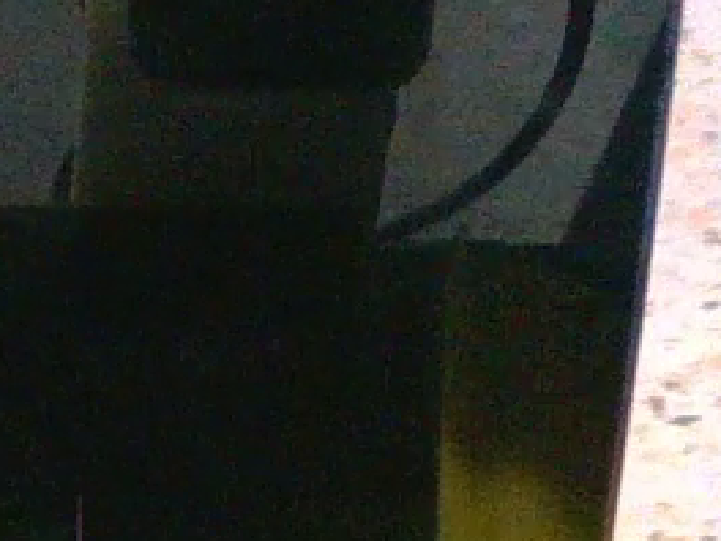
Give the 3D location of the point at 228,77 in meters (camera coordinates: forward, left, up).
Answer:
(0.073, 0.009, 0.013)

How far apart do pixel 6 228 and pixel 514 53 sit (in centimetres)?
3.8

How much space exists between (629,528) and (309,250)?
3.53 inches

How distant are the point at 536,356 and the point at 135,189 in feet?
0.10

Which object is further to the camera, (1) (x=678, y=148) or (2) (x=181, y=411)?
(1) (x=678, y=148)

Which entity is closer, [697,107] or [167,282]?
[167,282]

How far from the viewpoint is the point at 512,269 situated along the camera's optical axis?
0.08 meters

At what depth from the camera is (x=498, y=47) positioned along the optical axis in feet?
0.25

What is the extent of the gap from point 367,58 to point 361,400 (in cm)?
2.6

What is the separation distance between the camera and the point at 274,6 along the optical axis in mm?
72

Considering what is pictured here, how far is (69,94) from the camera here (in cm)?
7.2

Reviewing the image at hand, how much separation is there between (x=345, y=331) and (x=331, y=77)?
0.02 metres

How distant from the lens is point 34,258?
0.249ft

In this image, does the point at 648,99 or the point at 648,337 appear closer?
the point at 648,99

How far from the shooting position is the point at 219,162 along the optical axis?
0.07 meters

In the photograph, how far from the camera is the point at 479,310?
0.08 m

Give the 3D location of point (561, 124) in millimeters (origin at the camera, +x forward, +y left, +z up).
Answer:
(78, -14, 10)

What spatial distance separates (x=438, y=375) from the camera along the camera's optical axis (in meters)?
0.08

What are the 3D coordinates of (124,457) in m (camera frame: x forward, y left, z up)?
(0.082, 0.018, -0.015)

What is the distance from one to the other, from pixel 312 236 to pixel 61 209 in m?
0.02

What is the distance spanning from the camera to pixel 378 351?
0.266 feet
